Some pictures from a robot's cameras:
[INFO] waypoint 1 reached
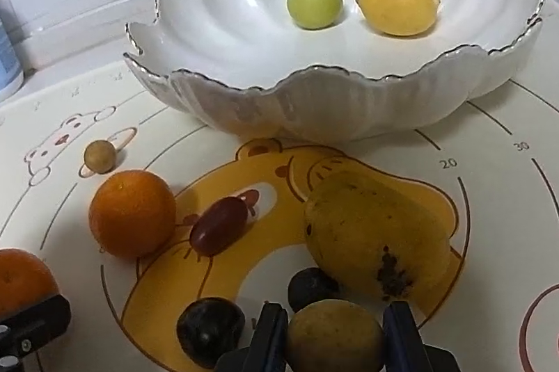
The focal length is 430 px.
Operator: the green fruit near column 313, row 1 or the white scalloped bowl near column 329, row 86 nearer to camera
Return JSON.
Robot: {"value": "white scalloped bowl"}
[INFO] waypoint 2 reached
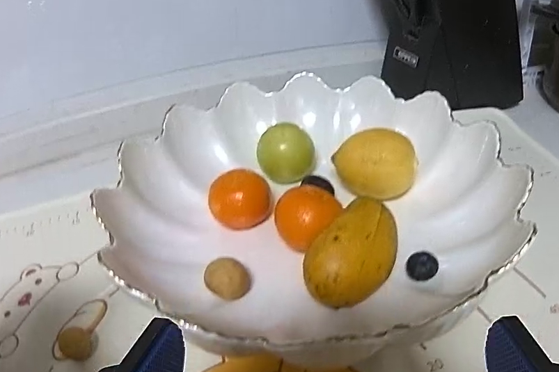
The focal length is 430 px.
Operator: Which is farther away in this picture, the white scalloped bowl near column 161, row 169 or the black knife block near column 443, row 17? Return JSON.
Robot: {"value": "black knife block"}
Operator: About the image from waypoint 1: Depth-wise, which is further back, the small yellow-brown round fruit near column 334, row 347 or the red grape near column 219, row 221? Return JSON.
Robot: {"value": "red grape"}
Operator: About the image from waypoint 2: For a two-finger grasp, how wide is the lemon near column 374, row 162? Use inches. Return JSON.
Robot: {"value_in": 2.4}
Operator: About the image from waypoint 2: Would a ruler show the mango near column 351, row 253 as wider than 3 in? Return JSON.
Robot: {"value": false}
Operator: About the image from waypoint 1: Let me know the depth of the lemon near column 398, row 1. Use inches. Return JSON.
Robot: {"value_in": 11.6}
